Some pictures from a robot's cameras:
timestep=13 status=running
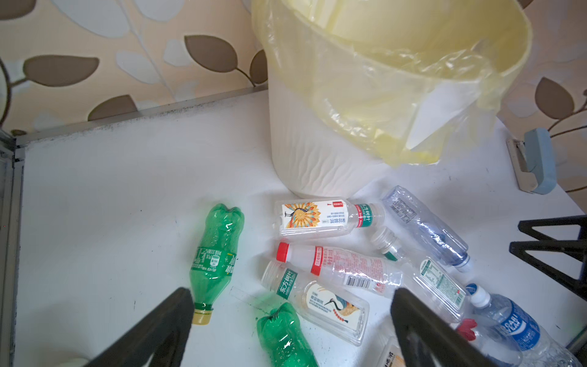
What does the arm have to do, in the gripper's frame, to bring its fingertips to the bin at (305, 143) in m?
right 0.019 m, up 0.015 m, forward 0.190 m
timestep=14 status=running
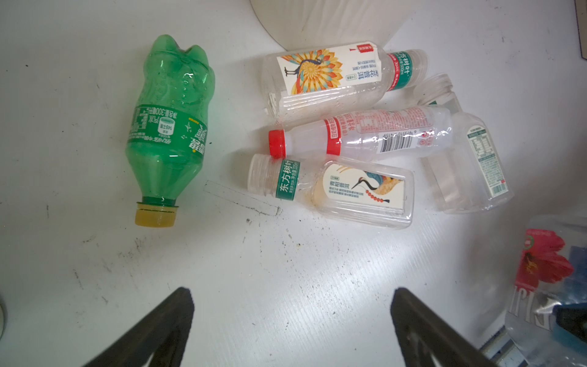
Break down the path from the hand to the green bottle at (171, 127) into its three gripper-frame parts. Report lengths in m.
left 0.099 m, up 0.051 m, forward 0.112 m
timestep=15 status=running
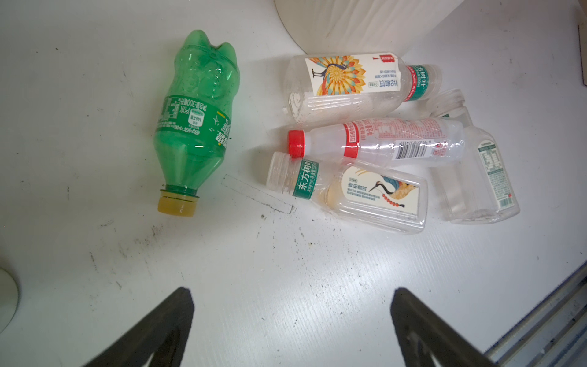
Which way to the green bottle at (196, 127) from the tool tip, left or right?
left
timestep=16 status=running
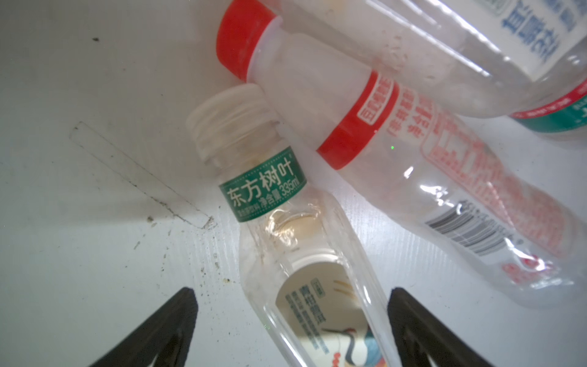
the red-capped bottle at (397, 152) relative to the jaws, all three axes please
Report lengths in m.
right 0.045 m, up 0.060 m, forward 0.020 m
